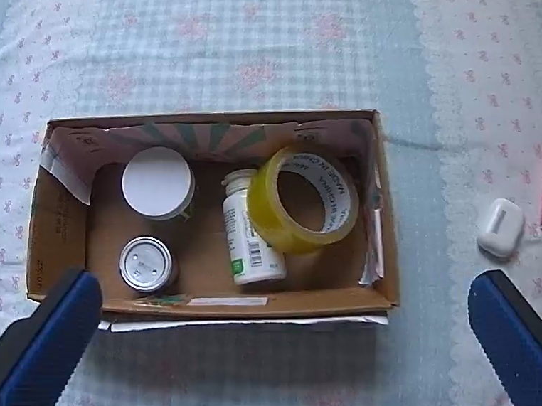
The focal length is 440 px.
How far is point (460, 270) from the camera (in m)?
0.395
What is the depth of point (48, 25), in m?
0.537
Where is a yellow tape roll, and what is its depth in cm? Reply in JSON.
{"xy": [304, 201], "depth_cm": 42.4}
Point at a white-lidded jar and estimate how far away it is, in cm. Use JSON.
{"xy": [157, 188], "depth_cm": 38.7}
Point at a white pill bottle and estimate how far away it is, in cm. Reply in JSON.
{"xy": [251, 233], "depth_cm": 37.7}
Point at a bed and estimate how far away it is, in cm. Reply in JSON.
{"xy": [282, 6], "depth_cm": 51.5}
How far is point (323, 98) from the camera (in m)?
0.467
